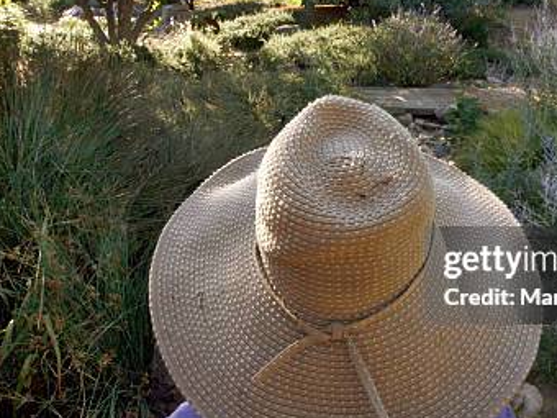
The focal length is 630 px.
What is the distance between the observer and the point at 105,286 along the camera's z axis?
2784mm

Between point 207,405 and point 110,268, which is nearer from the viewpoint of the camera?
point 207,405

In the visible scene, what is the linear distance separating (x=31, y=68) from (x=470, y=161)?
3.21m

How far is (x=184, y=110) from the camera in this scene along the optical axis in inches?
192

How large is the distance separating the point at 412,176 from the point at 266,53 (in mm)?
8348

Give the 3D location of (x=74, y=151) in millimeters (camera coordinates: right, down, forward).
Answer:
(-1078, -310, 3426)

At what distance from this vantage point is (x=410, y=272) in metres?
1.14

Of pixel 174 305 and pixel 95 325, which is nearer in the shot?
pixel 174 305

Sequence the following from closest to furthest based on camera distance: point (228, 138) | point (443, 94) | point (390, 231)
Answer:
1. point (390, 231)
2. point (228, 138)
3. point (443, 94)

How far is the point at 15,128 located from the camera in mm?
3592

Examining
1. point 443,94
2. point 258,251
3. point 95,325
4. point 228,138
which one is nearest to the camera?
point 258,251

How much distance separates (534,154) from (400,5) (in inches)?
323

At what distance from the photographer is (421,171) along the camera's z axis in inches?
46.0

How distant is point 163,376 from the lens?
2786mm

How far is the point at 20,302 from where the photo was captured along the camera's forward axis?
267cm

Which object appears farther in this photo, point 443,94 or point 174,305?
point 443,94

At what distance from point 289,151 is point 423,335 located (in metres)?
0.42

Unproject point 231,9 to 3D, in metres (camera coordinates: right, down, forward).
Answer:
(-1.23, -5.31, 16.47)

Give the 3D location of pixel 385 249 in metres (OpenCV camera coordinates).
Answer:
(0.19, 0.07, 1.08)

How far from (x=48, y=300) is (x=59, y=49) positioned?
3.06 meters

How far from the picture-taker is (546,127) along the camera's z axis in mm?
4346

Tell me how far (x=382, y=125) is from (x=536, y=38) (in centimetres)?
586

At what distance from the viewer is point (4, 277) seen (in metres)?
2.72
